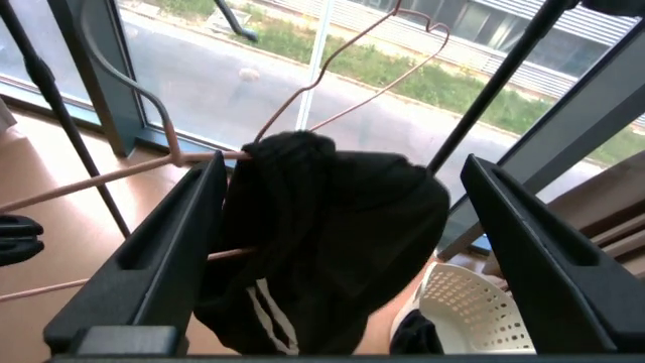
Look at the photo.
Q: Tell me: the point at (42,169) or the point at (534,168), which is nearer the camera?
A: the point at (534,168)
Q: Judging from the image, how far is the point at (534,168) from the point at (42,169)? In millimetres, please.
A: ~1618 mm
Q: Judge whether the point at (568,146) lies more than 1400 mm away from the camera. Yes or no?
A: no
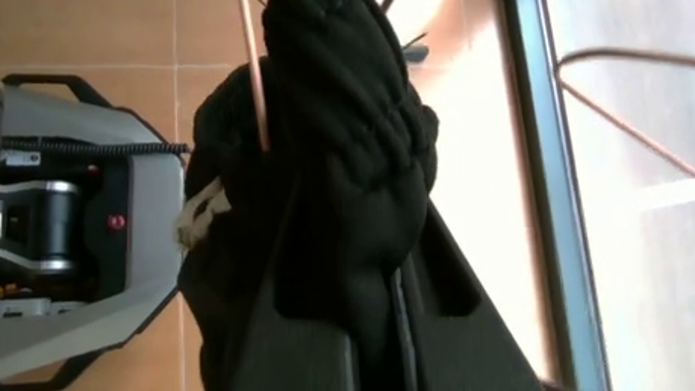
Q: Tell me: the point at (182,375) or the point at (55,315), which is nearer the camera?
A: the point at (55,315)
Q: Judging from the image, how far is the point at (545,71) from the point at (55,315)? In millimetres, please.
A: ~1351 mm
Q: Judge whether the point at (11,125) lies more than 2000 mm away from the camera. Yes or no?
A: no
